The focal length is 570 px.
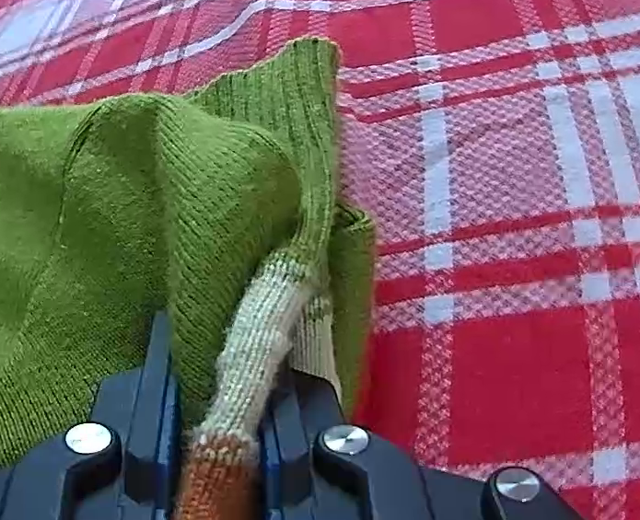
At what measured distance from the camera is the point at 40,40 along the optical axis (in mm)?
271

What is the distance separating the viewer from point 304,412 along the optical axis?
9.2cm

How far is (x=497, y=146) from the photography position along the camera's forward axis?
0.146m

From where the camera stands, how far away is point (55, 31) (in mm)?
270

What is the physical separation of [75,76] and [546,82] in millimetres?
203

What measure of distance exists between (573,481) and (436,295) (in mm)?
54

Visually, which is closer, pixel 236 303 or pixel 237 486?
pixel 237 486

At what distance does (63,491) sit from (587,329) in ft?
0.347

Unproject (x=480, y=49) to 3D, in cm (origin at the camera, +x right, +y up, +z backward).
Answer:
(5.3, 6.4, -16.7)

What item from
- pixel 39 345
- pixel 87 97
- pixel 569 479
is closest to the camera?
pixel 569 479

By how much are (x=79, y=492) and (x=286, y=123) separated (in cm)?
10.1

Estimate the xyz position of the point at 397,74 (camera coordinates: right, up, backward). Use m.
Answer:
(0.026, 0.058, -0.172)

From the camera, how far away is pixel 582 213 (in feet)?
0.422

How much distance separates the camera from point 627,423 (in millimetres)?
102

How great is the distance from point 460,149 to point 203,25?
0.430 ft

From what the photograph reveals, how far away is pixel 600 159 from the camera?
134mm

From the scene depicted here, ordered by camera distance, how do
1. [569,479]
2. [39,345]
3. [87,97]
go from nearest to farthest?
[569,479] → [39,345] → [87,97]

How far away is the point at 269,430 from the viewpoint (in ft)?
0.287

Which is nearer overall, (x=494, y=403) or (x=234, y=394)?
(x=234, y=394)

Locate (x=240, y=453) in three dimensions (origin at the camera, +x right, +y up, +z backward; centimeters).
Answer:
(-1.1, -3.1, -8.6)

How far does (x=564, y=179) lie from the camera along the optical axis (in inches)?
5.32

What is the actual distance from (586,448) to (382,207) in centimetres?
8.0

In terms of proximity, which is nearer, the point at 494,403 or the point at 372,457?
the point at 372,457
